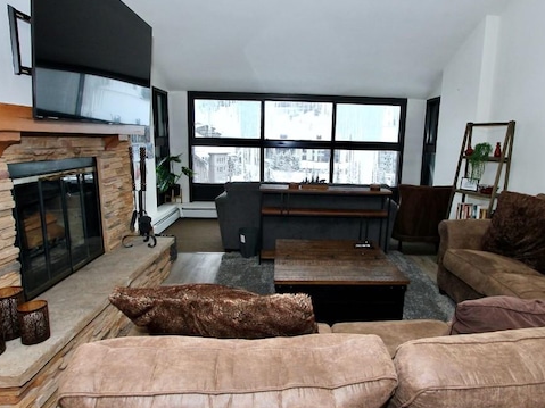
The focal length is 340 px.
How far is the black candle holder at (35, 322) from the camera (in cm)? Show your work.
Edges: (33, 299), (33, 345)
True span ≈ 20.4 cm
Apparent span = 345 - 299 = 46 px
Depth = focal length · true span / apparent span = 340 · 20.4 / 46 = 150.8 cm
